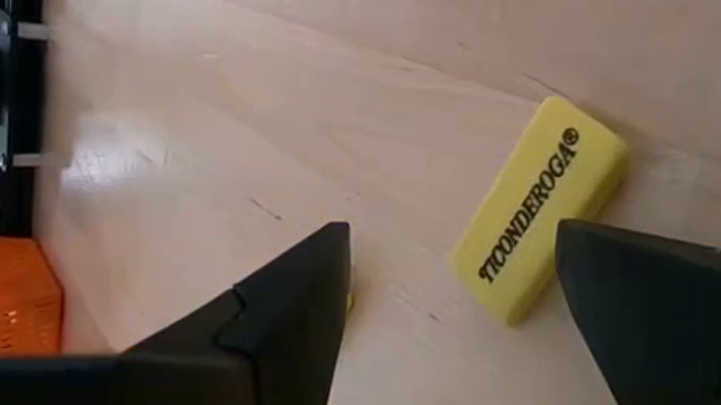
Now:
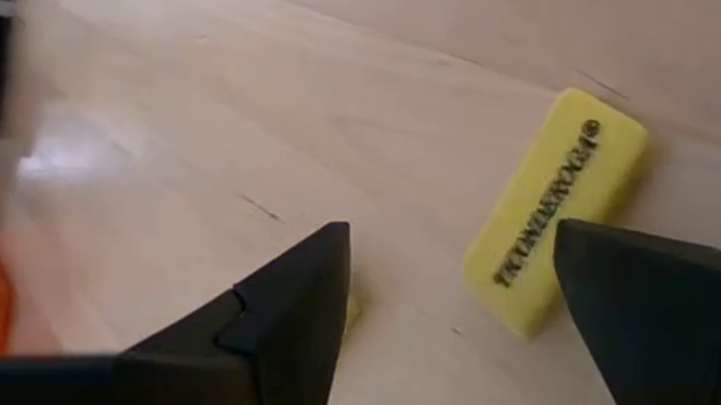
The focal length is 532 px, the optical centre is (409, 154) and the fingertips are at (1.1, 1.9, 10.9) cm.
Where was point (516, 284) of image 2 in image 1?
[498, 279]
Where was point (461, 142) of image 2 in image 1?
[437, 146]
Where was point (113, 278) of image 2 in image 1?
[147, 279]
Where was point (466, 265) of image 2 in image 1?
[451, 262]
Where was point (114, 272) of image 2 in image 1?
[148, 273]
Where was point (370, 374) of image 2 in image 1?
[368, 362]
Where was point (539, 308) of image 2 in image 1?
[519, 301]
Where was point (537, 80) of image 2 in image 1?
[496, 85]
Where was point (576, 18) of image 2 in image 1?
[530, 27]
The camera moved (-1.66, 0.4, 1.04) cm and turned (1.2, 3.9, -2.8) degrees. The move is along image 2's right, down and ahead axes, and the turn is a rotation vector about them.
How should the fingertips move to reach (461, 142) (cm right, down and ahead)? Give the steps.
Match in image 1: (437, 146)
Lens distortion: small
With the camera's turn undone = (437, 146) rotated by (-1.2, -3.9, 2.8) degrees = (401, 158)
Shift in x = 401 - 461 = -60 px
Pixels from centre = 401 - 409 = -8 px
Depth = (focal length * move right - pixels from centre * move ahead) / shift = (532 * (-1.66) - (-8) * 1.04) / (-60) = (-883.12 - (-8.32)) / (-60) = -874.8 / (-60) = 14.6 cm
Right of the camera = (x - centre x) * depth / focal length = (461 - 409) * 14.6 / 532 = 1.4 cm
Down from the camera = (y - centre y) * depth / focal length = (142 - 154) * 14.6 / 532 = -0.3 cm
From the fingertips = (right, down, depth) - fingertips = (1.4, -0.3, 14.6) - (1.1, 1.9, 10.9) = (0.3, -2.2, 3.7) cm
Would the fingertips close on that exact spot? no
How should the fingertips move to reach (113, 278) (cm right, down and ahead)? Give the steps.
Match in image 1: (147, 279)
Lens distortion: small
With the camera's turn undone = (147, 279) rotated by (-1.2, -3.9, 2.8) degrees = (92, 281)
Shift in x = 92 - 113 = -21 px
Pixels from centre = 92 - 409 = -317 px
Depth = (focal length * move right - pixels from centre * move ahead) / shift = (532 * (-1.66) - (-317) * 1.04) / (-21) = (-883.12 - (-329.68)) / (-21) = -553.44 / (-21) = 26.4 cm
Right of the camera ~ -14.9 cm
Down from the camera ~ 6.2 cm
From the fingertips = (right, down, depth) - fingertips = (-14.9, 6.2, 26.4) - (1.1, 1.9, 10.9) = (-16.0, 4.3, 15.5) cm
Would the fingertips close on that exact spot? no
